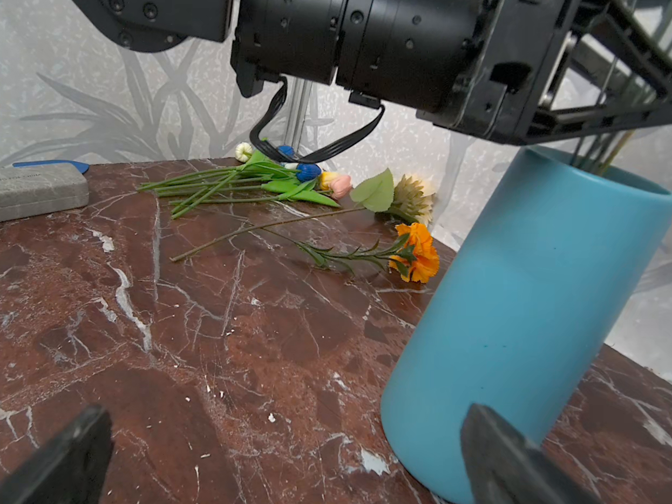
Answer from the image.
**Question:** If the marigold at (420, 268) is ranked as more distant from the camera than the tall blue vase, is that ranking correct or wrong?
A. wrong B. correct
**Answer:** B. correct

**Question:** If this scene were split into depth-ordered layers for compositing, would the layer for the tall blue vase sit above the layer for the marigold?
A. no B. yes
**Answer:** B. yes

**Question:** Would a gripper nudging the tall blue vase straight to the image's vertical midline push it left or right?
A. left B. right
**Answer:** A. left

